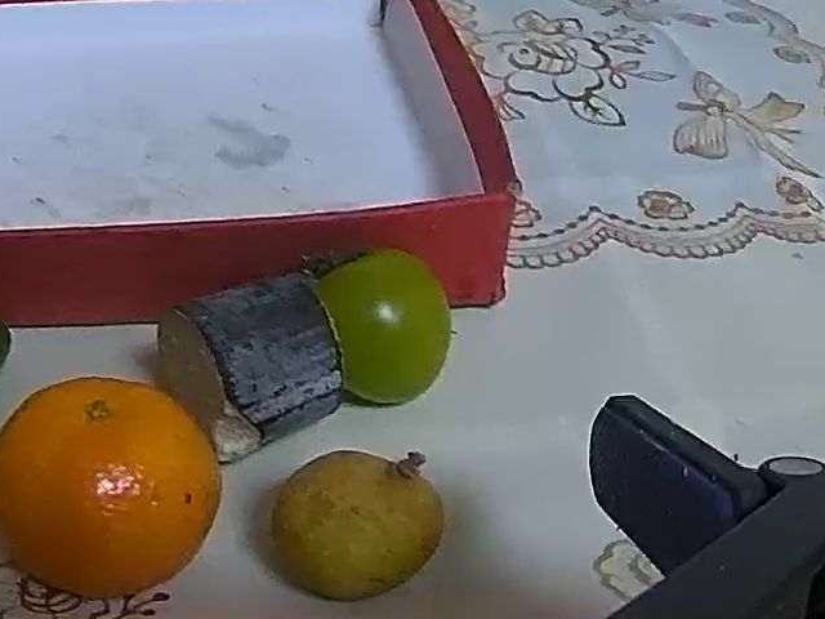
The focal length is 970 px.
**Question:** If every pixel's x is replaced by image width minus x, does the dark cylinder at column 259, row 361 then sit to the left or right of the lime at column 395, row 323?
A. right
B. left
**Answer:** A

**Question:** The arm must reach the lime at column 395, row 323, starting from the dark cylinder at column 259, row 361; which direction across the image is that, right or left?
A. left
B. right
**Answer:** B

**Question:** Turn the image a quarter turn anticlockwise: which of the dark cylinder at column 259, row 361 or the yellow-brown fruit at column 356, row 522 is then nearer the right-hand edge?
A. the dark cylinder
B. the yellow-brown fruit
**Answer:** B

